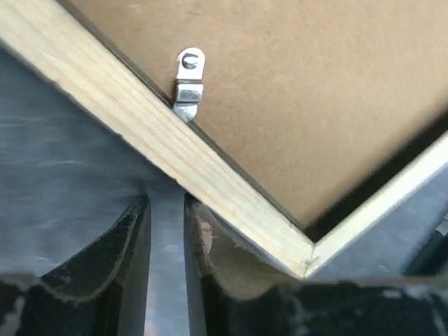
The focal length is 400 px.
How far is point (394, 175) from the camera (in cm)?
16.4
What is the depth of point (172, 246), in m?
0.168
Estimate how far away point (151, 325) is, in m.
0.193
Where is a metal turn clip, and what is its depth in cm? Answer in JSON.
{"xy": [189, 57], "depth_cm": 11.9}
